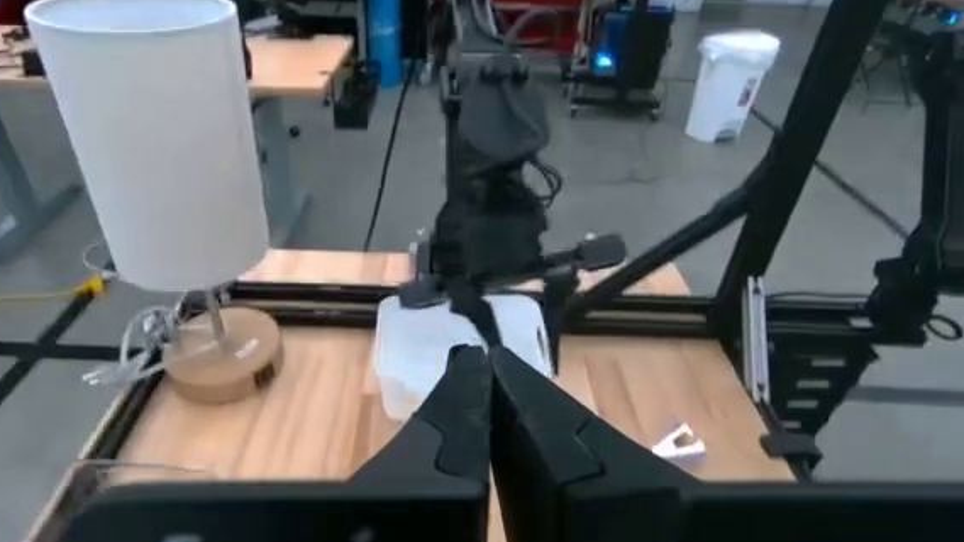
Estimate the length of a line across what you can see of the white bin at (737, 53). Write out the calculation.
Real size ≈ 64.6 cm
Edges: (723, 138), (742, 31)
Size in the image = sqrt((742 - 723)^2 + (138 - 31)^2) = 109 px
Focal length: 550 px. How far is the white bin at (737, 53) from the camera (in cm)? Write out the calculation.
Distance = focal length * real size / size in the image = 550 * 64.6 / 109 = 326.0 cm
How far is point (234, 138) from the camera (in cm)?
49.5
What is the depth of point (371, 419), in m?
0.629
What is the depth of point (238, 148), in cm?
50.4
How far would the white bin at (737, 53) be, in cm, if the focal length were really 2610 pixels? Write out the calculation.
Distance = focal length * real size / size in the image = 2610 * 64.6 / 109 = 1546.8 cm
